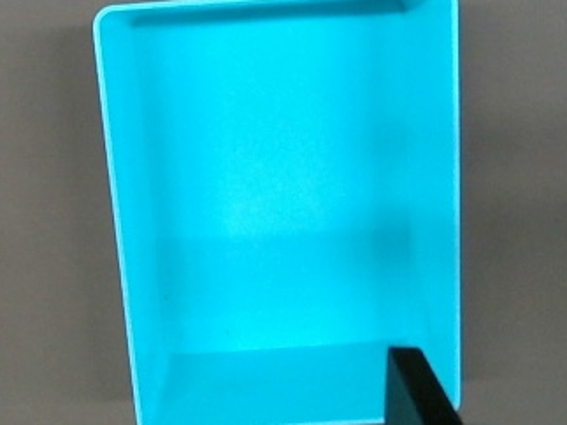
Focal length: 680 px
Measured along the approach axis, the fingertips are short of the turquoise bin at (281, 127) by 38.5 centimeters.
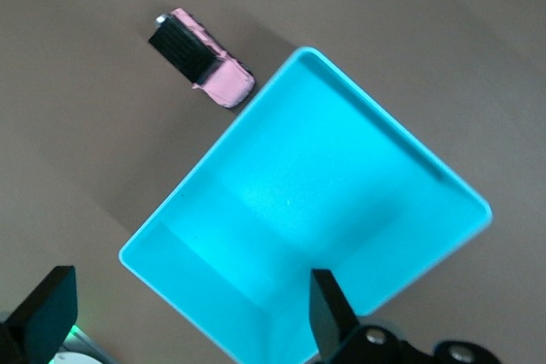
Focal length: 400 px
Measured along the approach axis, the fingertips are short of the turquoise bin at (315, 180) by 29.8 centimeters.
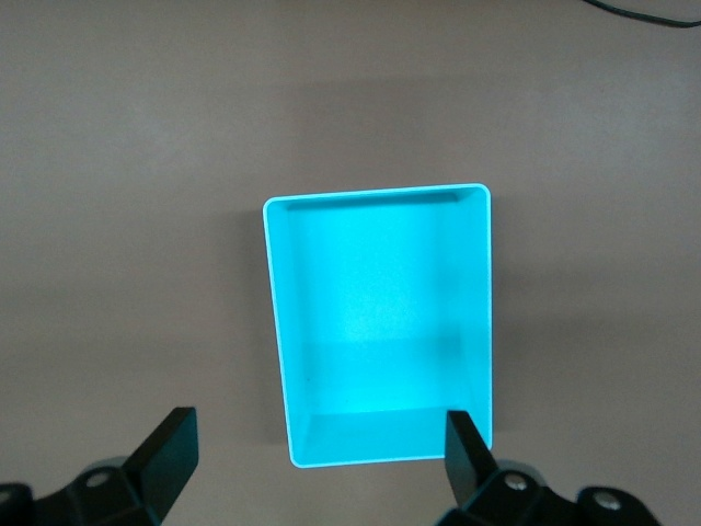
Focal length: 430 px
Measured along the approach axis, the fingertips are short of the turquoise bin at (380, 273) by 38.5 centimeters.
